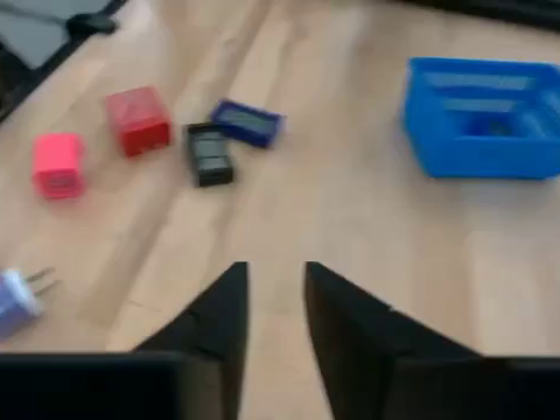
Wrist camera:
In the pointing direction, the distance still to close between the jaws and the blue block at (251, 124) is 25.5 centimetres.
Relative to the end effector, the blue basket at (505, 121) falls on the right.
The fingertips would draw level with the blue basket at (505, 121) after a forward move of 30.4 centimetres.
